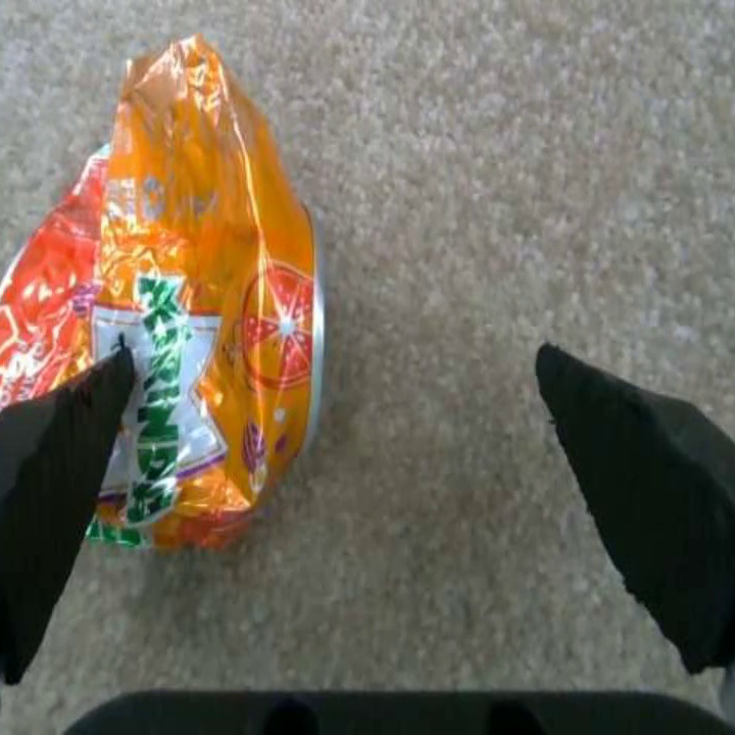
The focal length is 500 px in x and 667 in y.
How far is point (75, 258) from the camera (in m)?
0.127
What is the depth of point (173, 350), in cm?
11.2
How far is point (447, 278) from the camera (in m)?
0.145
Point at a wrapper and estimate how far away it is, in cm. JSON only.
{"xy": [206, 305], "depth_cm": 11.2}
